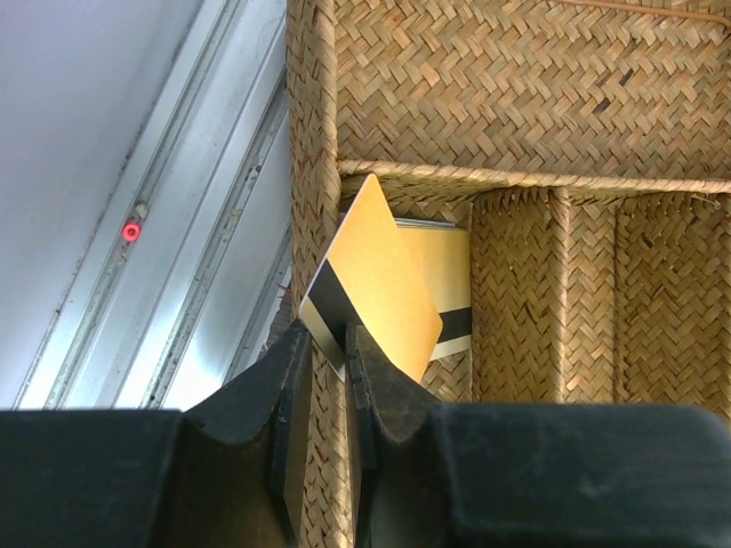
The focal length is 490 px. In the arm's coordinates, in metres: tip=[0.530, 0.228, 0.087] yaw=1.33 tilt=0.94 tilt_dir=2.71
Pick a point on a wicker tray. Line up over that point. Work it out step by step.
Wicker tray: at (563, 125)
Spot straight below the gripper: (322, 335)
Offset right in the image ≈ 0.137 m
Offset up in the image ≈ 0.096 m
Image right, in the arm's axes = (cos(yaw), sin(yaw)) = (cos(1.33), sin(1.33)) = (0.238, 0.971)
Image up, in the arm's axes = (-sin(yaw), cos(yaw)) = (-0.971, 0.238)
Move = offset right * image right + offset up * image up = 0.137 * (0.238, 0.971) + 0.096 * (-0.971, 0.238) = (-0.061, 0.156) m
Target = tip + move = (0.530, 0.228) + (-0.061, 0.156) = (0.469, 0.384) m
Length of the move = sqrt((-0.061)^2 + 0.156^2) = 0.168 m
Already lined up (within 0.02 m)? 0.168 >= 0.02, so no
